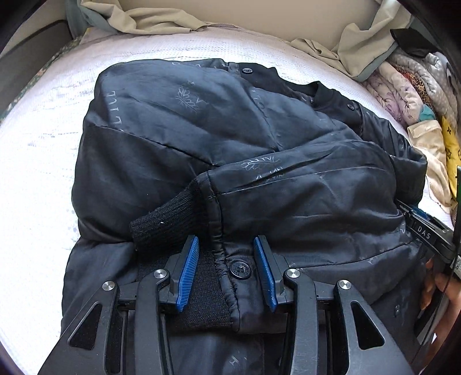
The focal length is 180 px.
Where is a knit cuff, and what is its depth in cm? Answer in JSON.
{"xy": [170, 219], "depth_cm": 9.9}
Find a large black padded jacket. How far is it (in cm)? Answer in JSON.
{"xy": [230, 138], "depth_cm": 12.2}
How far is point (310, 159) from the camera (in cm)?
11.6
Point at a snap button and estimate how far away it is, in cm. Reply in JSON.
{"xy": [241, 270], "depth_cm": 9.6}
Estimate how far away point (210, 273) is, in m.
0.094
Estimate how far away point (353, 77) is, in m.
0.436
